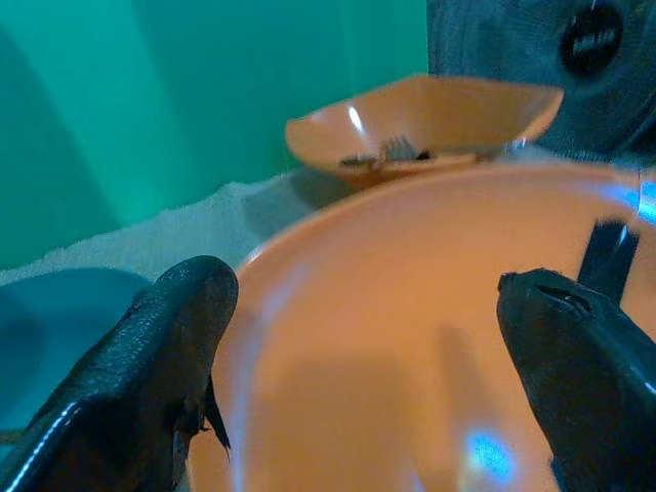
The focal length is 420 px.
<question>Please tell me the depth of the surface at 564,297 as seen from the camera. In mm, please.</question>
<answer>About 80 millimetres.</answer>
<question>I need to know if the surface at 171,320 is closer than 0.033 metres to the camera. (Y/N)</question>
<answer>N.</answer>
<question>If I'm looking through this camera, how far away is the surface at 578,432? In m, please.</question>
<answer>About 0.071 metres.</answer>
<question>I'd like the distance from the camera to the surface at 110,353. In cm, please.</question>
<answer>About 6.3 centimetres.</answer>
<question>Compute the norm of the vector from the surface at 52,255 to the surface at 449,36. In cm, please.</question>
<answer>About 57.7 centimetres.</answer>
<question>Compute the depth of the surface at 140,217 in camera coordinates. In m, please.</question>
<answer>About 0.390 metres.</answer>
